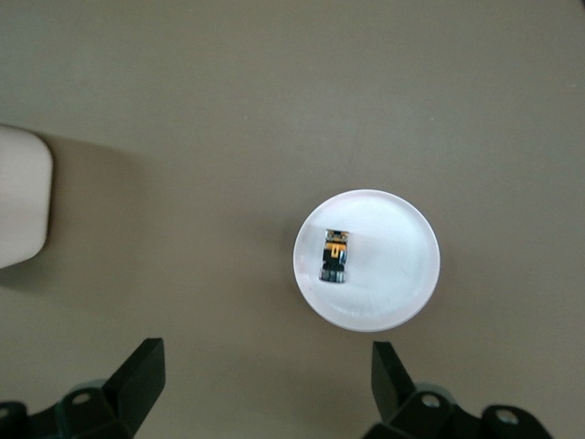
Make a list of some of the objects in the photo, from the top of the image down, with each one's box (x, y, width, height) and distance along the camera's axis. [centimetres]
- white plastic box: [0, 125, 52, 143], 47.6 cm
- white round plate: [293, 189, 147, 143], 46.0 cm

